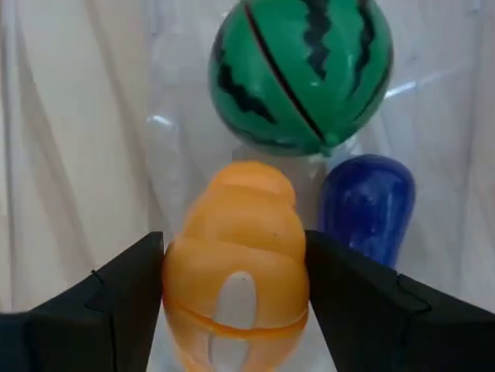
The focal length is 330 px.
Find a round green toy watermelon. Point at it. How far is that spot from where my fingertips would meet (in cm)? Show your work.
Where the fingertips would meet: at (233, 244), depth ~ 10.9 cm
Round green toy watermelon: at (303, 52), depth ~ 9.3 cm
Ahead = object depth - fingertip depth = 9.3 - 10.9 = -1.6 cm
Right of the fingertips ~ 1.8 cm
Down from the fingertips ~ -5.6 cm
Total distance = sqrt(ahead**2 + right**2 + down**2) = sqrt((-1.6)**2 + 1.8**2 + (-5.6)**2) = 6.1 cm
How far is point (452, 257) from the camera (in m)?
0.148
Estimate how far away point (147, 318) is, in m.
0.082
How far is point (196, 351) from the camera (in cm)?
8.7
